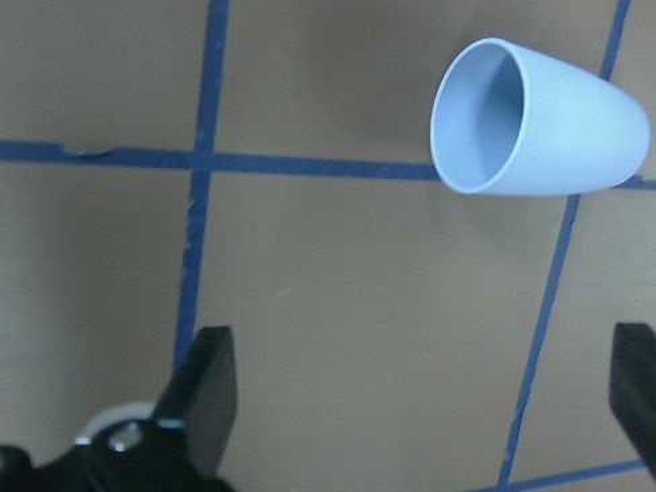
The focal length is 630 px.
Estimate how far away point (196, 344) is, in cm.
13.4
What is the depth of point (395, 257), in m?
0.38
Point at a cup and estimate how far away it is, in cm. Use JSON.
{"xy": [542, 118], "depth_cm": 29.0}
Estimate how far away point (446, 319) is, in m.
0.40
